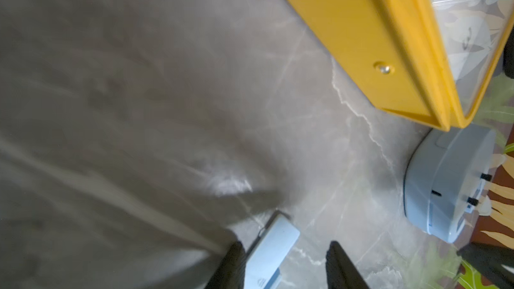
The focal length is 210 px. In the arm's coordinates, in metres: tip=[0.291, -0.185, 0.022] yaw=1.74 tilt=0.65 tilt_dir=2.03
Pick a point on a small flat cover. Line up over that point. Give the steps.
Small flat cover: at (272, 243)
Where the gripper would land: (270, 239)
Gap right in the picture ≈ 0.001 m
Gap up in the picture ≈ -0.003 m
Picture right, in the arm's axes = (cos(yaw), sin(yaw)) = (cos(1.74), sin(1.74)) = (-0.168, 0.986)
Picture up, in the arm's axes = (-sin(yaw), cos(yaw)) = (-0.986, -0.168)
Move = gap right × picture right + gap up × picture up = 0.001 × (-0.168, 0.986) + (-0.003) × (-0.986, -0.168) = (0.003, 0.001) m
Target = tip + move = (0.291, -0.185) + (0.003, 0.001) = (0.294, -0.184) m
Distance to move = √(0.003² + 0.001²) = 0.003 m
Lined up before the move (within 0.02 m)? 0.003 < 0.02, so yes
